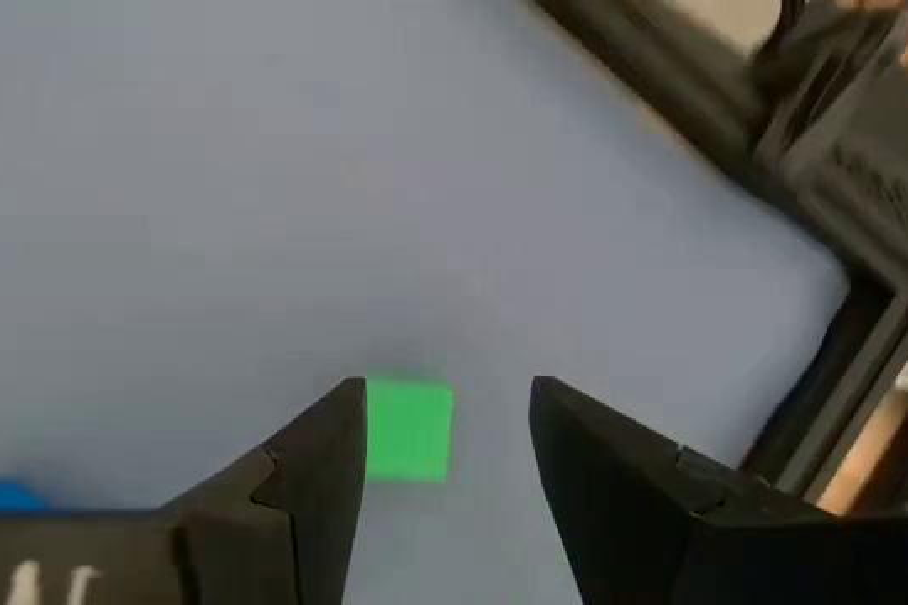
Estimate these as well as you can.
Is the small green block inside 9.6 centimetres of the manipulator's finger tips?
yes

